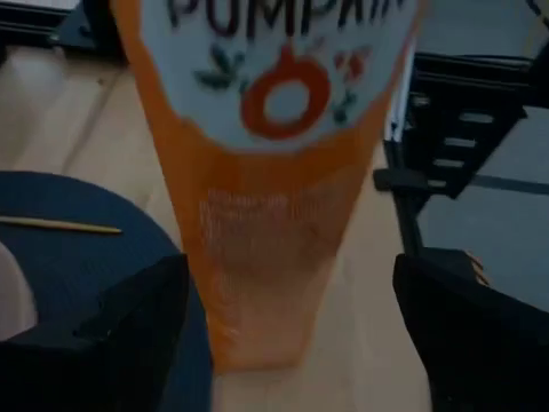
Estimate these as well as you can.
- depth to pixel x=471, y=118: 54 centimetres
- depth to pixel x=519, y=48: 252 centimetres
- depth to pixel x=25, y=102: 42 centimetres
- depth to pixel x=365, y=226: 36 centimetres
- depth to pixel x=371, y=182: 40 centimetres
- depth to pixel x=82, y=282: 29 centimetres
